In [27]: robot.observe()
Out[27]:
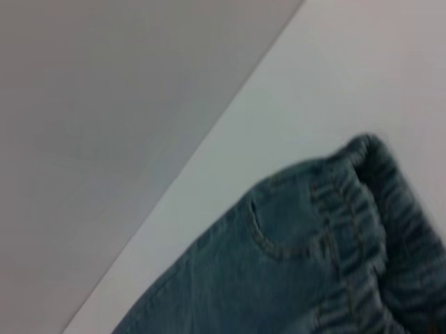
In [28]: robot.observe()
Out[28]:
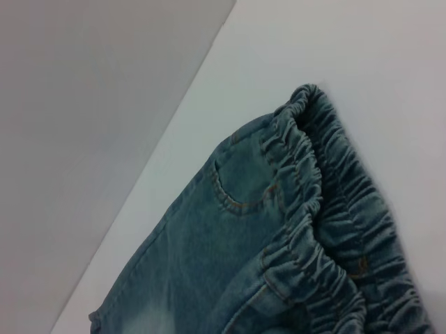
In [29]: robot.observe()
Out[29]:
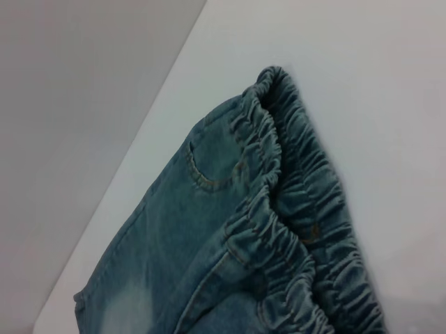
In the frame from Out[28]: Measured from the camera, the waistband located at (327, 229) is 228 millimetres away.
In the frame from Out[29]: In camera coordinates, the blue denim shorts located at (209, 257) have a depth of 264 millimetres.
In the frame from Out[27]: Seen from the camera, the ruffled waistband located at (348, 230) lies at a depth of 246 millimetres.
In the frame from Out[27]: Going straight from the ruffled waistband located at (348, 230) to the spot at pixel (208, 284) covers 169 millimetres.
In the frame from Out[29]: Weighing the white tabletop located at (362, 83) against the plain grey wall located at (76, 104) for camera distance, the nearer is the white tabletop.
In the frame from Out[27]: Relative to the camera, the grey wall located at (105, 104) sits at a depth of 413 millimetres.
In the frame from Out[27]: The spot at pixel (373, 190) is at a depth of 252 millimetres.
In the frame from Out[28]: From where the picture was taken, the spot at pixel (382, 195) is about 221 millimetres away.
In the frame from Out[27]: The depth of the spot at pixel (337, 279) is 243 millimetres.
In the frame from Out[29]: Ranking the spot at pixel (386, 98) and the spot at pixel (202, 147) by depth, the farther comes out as the spot at pixel (202, 147).
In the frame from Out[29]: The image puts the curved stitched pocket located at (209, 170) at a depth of 337 millimetres.
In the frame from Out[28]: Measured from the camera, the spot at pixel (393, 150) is 220 millimetres away.
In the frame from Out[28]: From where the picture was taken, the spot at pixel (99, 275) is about 635 millimetres away.
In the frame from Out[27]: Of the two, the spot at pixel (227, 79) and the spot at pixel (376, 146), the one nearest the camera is the spot at pixel (376, 146).
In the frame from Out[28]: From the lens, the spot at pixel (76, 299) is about 718 millimetres away.
